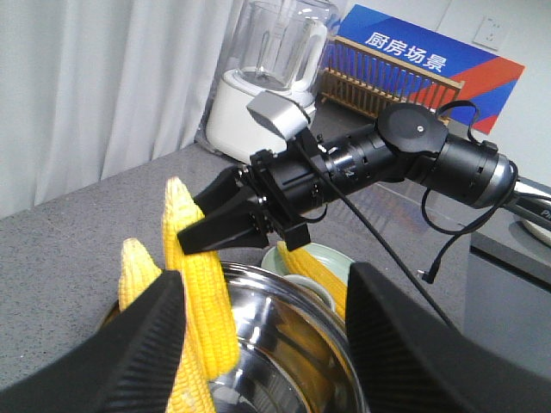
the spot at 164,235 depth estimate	36.2 centimeters
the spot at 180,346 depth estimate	10.9 centimeters
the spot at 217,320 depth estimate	36.3 centimeters
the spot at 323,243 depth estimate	78.3 centimeters
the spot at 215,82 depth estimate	90.2 centimeters
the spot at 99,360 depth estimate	7.3 centimeters
